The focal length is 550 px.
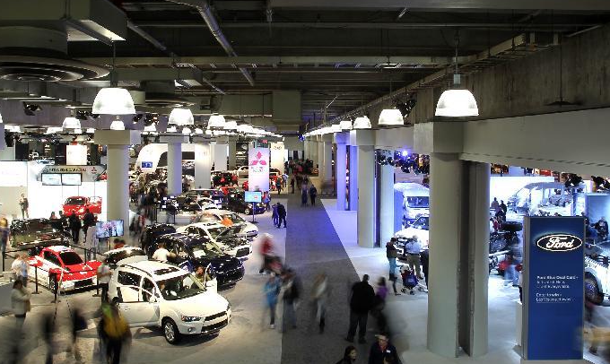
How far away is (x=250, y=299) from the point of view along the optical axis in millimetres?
15081

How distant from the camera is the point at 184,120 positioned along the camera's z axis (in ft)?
40.0

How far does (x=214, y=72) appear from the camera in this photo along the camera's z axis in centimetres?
1315

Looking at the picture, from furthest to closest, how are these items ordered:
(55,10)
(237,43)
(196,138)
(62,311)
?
(196,138), (62,311), (237,43), (55,10)

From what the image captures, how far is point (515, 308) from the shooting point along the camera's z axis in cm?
1427

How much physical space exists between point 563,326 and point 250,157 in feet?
69.9

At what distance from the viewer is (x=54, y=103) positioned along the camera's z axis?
1663 centimetres

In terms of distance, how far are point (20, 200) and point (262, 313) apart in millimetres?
20313

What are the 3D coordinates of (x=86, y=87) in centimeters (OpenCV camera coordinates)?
(-645, -280, 1636)

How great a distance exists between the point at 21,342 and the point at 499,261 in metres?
13.8

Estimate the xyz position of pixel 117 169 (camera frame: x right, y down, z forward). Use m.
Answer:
(-8.61, -0.61, 25.56)

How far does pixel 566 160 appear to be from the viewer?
714 centimetres

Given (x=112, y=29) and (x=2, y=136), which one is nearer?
(x=112, y=29)

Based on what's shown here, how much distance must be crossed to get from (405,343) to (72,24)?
9.23m

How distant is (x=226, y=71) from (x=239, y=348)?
6108mm

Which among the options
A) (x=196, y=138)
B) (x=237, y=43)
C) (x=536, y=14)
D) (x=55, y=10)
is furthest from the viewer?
(x=196, y=138)

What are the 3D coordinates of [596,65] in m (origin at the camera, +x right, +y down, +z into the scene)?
(3.72, -1.49, 6.99)

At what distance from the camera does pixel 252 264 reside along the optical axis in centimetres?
1929

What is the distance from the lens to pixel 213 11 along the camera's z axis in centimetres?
670

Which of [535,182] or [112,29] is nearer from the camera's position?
[112,29]

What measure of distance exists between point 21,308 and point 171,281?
3.09 m

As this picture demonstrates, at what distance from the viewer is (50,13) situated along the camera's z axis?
523 cm

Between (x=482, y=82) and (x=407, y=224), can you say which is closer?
(x=482, y=82)
